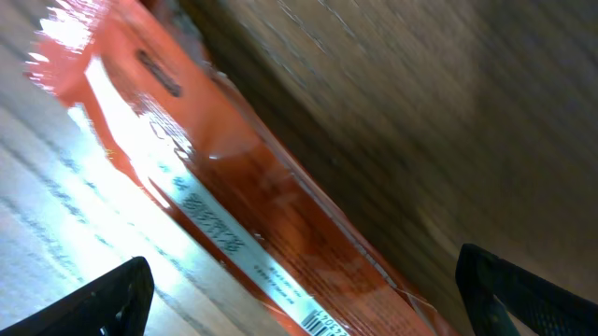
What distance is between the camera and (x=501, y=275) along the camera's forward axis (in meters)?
0.073

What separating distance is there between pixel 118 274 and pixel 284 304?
0.049m

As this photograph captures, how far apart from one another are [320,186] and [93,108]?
0.074m

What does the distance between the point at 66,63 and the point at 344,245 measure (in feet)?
0.311

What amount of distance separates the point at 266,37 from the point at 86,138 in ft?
0.238

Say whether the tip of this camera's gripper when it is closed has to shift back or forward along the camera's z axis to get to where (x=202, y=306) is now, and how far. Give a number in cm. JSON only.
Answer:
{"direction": "forward", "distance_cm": 2.9}

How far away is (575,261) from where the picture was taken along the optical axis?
0.117 metres

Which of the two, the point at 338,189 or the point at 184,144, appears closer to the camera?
the point at 184,144

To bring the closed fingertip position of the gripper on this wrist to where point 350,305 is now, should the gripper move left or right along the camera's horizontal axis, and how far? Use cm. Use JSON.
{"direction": "right", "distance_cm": 1.8}

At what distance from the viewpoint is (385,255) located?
117 mm

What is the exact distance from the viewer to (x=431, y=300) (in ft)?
0.400

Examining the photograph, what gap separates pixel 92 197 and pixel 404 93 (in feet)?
0.386

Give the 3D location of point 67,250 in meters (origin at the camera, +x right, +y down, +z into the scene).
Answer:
(-0.090, 0.033, 0.118)

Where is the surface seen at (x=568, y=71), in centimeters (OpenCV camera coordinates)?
(8.9, -3.1, 9.8)

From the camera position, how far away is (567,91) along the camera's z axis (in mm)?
100

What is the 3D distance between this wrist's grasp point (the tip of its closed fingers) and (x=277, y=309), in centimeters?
1.3

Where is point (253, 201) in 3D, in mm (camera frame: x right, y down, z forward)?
(-12, 10, 88)

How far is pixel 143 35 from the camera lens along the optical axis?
0.254 ft

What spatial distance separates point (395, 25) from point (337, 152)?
4.4cm

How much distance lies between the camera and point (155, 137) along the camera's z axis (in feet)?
0.275

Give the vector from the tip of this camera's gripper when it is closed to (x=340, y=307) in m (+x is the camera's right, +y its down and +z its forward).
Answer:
(0.014, 0.010, 0.002)

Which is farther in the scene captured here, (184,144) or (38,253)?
(38,253)

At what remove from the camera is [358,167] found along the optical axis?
0.107 metres

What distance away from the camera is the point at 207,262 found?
0.389 ft
